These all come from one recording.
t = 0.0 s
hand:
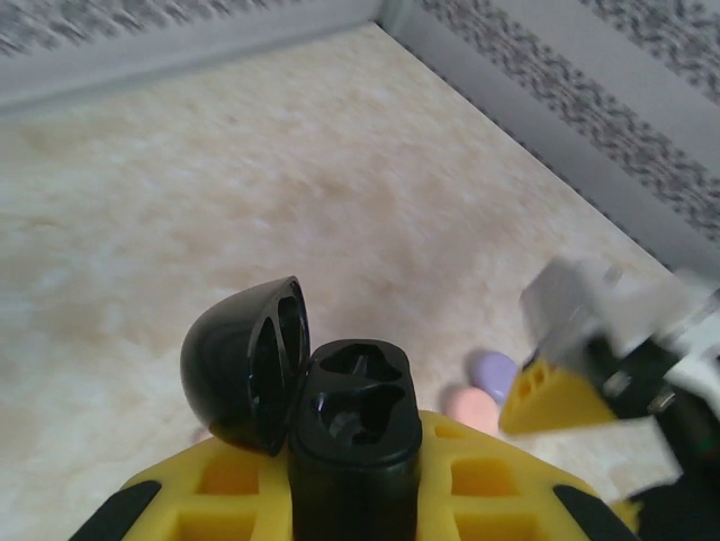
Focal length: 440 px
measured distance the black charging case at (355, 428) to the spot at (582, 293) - 4.5 inches.
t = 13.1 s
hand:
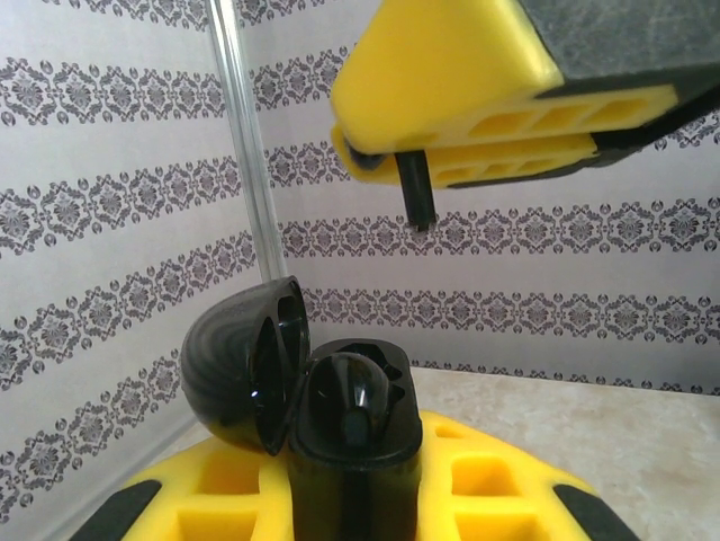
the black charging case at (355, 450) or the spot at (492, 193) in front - The black charging case at (355, 450).
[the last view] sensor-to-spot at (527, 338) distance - 27.6 inches.
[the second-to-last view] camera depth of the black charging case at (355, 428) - 3.0 inches.
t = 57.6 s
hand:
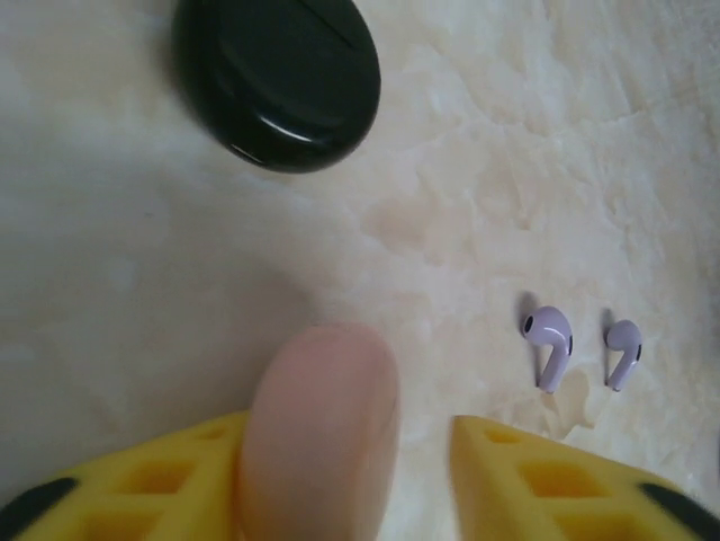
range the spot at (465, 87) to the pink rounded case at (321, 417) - 5.4 inches.
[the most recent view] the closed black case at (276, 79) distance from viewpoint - 3.5 inches.
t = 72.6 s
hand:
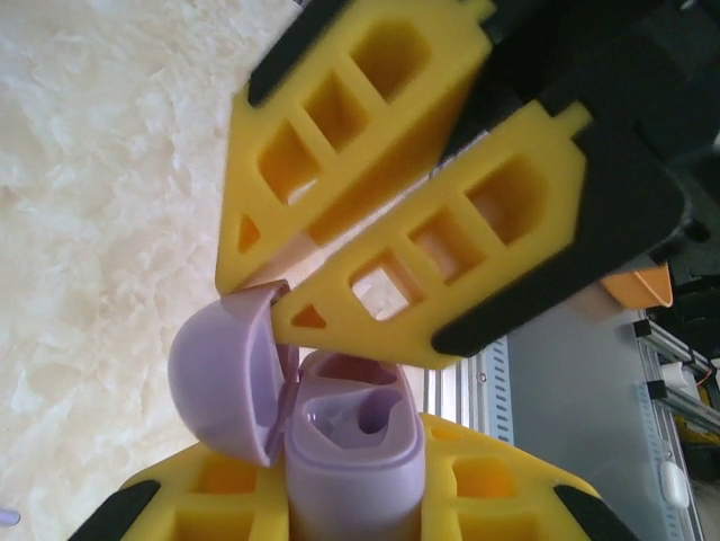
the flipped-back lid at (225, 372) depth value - 2.2 inches.
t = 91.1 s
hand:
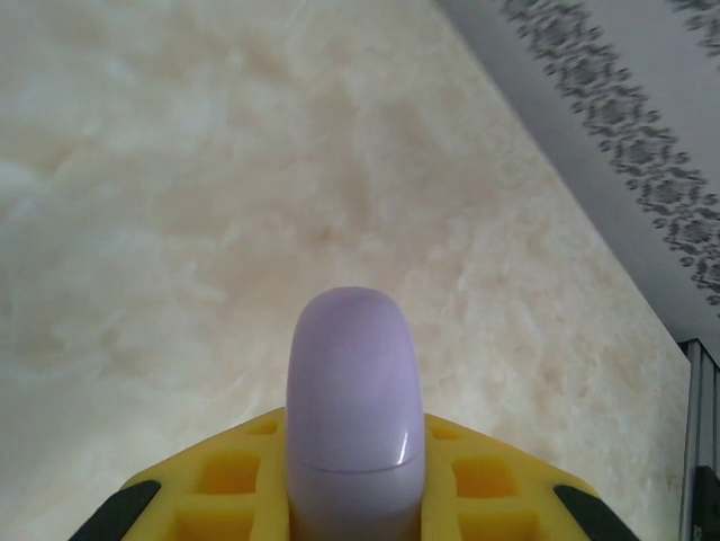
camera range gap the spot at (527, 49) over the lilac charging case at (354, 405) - 19.8 inches.
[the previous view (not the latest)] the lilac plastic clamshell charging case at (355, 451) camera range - 2.3 inches.
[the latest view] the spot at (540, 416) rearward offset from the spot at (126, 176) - 4.3 inches.
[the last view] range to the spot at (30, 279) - 6.6 inches.
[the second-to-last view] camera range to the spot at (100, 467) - 9.8 inches.
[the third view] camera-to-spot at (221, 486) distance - 2.7 inches.
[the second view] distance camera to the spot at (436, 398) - 24.9 inches.
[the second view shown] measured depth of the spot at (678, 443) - 19.1 inches.
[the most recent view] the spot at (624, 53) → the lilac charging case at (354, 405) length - 23.9 inches.
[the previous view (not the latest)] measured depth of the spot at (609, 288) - 30.0 inches.
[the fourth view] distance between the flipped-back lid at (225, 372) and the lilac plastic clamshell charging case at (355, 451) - 0.8 inches.
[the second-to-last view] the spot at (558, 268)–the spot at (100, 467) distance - 11.0 inches.
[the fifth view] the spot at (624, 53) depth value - 19.8 inches.
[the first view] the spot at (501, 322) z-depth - 18.5 inches.
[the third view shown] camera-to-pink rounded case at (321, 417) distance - 2.6 inches.
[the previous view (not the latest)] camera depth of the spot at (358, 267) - 2.8 inches.
